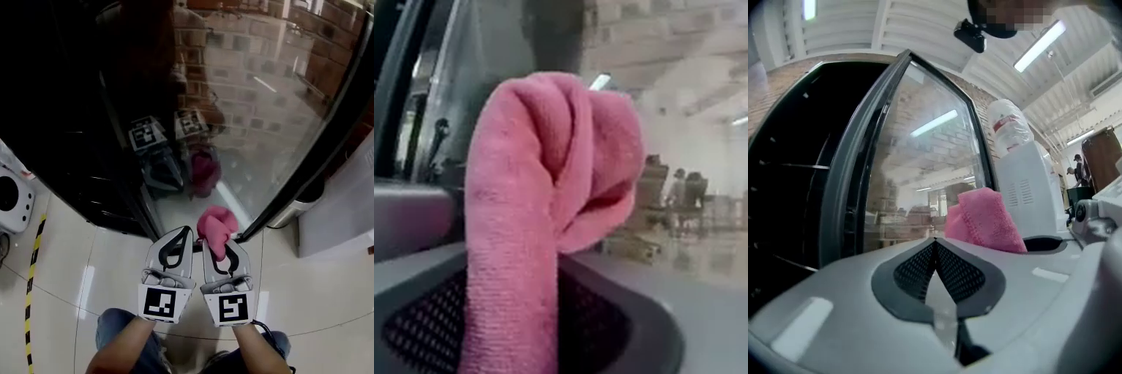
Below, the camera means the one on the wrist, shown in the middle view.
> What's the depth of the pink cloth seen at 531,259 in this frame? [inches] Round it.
approx. 3 inches
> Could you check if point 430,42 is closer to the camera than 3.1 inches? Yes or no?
no
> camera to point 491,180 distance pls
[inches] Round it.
approx. 4 inches
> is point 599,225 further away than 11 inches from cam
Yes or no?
no
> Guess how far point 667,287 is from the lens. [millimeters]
approx. 75 millimeters
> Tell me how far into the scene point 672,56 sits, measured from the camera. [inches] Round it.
approx. 8 inches
